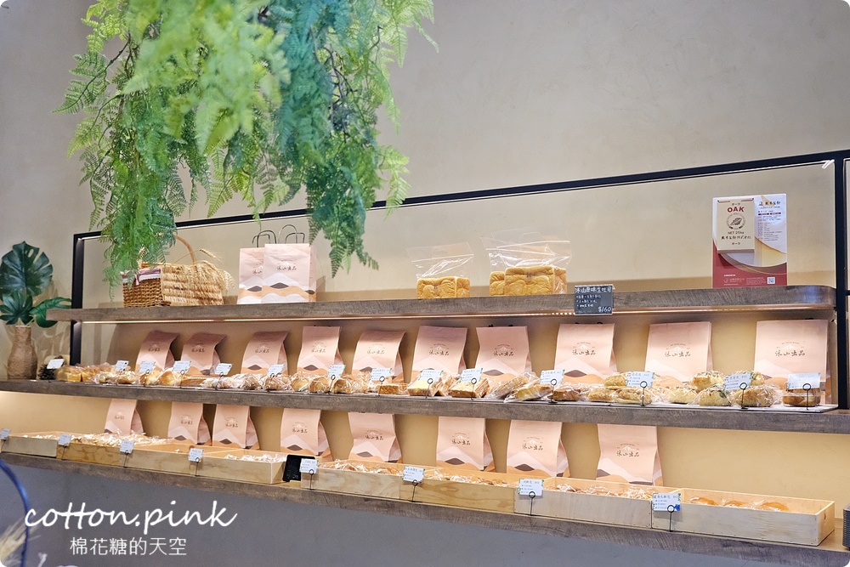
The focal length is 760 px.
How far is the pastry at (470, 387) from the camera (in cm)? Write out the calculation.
Edges: (448, 392), (489, 386)
Actual size ≈ 14.0 cm
Apparent size = √((489 − 448)² + (392 − 386)²) = 41 px
Distance from the camera = focal length × actual size ÷ apparent size = 760 × 14.0 ÷ 41 = 259.5 cm
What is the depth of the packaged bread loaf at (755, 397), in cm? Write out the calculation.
Edges: (730, 398), (780, 395)
Actual size ≈ 15.5 cm
Apparent size = √((780 − 730)² + (398 − 395)²) = 50 px
Distance from the camera = focal length × actual size ÷ apparent size = 760 × 15.5 ÷ 50 = 235.6 cm
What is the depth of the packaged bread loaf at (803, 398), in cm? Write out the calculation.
Edges: (782, 397), (820, 397)
Actual size ≈ 10.5 cm
Apparent size = 820 − 782 = 38 px
Distance from the camera = focal length × actual size ÷ apparent size = 760 × 10.5 ÷ 38 = 210.0 cm
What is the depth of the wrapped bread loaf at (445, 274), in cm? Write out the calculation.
Edges: (409, 255), (473, 255)
Actual size ≈ 23.2 cm
Apparent size = 473 − 409 = 64 px
Distance from the camera = focal length × actual size ÷ apparent size = 760 × 23.2 ÷ 64 = 275.5 cm
